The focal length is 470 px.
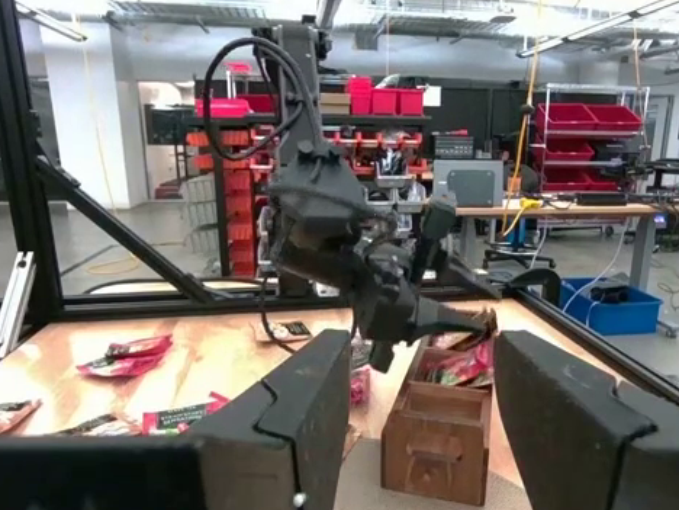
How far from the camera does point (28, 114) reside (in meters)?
0.667

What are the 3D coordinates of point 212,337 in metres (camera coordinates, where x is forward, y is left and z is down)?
(0.660, 0.173, 0.114)

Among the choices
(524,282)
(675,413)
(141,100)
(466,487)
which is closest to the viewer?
(675,413)

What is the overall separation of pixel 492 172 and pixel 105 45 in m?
4.166

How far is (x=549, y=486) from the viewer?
0.244 feet

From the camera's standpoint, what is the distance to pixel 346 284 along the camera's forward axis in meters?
0.420

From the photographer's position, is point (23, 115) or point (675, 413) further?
point (23, 115)

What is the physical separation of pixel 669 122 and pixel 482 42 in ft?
7.562

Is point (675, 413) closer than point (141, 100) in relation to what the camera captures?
Yes

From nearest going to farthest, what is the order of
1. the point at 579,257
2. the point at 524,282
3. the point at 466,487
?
the point at 466,487
the point at 524,282
the point at 579,257

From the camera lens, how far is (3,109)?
0.652m

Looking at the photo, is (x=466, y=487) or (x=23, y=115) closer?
(x=466, y=487)

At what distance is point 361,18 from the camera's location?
4577 millimetres

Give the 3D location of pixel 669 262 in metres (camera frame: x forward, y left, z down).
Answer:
(4.176, -3.119, 0.067)

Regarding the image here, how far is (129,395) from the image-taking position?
510mm

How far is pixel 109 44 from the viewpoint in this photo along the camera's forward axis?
471.0 cm

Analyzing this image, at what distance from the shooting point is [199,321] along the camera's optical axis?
72.6cm

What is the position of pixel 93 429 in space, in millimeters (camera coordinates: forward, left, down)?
(448, 226, 161)

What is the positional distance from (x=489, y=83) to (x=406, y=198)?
3.229 m

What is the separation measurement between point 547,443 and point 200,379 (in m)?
0.517

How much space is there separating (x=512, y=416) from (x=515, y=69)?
18.087ft

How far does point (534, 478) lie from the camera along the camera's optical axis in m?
0.079

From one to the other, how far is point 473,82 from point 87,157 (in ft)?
13.122
